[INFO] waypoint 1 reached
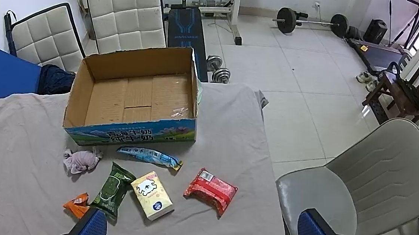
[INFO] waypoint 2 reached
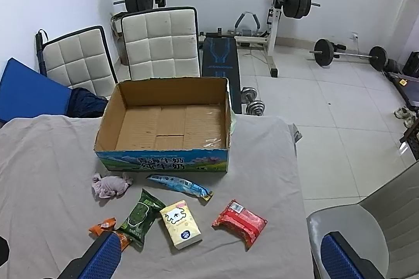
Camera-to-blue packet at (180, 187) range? 57.7 centimeters
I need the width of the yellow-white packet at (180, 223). 6.3 centimeters
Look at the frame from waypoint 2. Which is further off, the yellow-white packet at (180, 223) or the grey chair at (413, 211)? the grey chair
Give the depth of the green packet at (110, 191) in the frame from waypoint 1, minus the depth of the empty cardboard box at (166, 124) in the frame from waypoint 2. -21.0 centimeters
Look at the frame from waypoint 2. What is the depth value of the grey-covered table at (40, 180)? 57.2 centimeters
